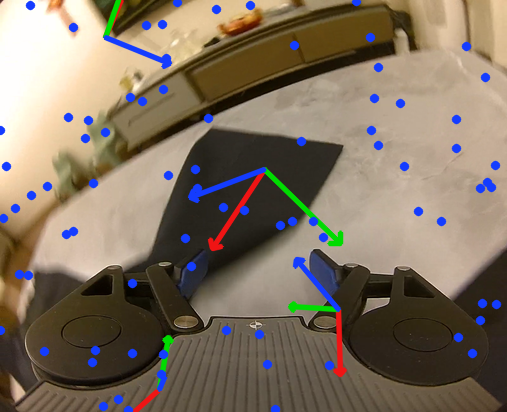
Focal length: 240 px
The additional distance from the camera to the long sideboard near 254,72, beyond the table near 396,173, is 35 inches.
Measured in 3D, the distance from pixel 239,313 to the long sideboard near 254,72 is 46 inches.
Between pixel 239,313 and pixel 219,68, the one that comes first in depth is pixel 239,313.
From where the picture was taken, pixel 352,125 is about 9 inches away.
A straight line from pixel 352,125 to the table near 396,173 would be 3 inches long.
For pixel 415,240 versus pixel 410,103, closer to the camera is pixel 415,240.
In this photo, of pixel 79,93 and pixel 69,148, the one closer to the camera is pixel 79,93.
